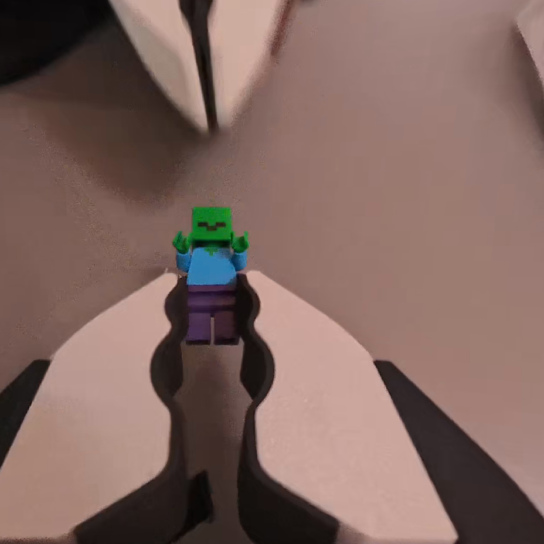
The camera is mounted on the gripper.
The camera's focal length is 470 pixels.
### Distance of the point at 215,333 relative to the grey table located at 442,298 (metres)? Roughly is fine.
0.10

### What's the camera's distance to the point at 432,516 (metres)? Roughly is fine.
0.07

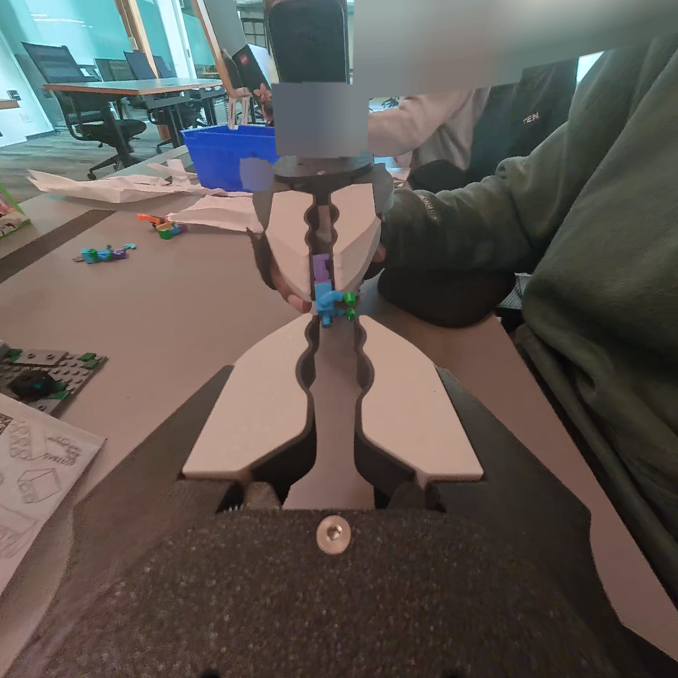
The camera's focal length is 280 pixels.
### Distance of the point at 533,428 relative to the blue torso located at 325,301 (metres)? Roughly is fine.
0.19

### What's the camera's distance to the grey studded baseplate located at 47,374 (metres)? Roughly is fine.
0.21

